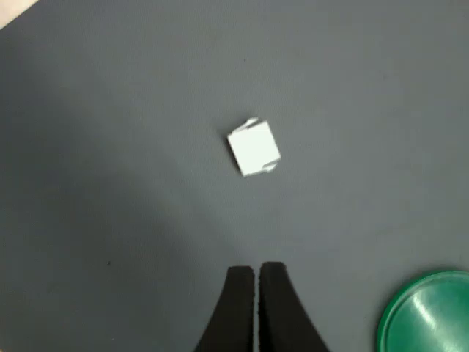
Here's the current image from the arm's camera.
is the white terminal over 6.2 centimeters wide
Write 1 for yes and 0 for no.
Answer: 0
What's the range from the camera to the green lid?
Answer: Approx. 28 centimeters
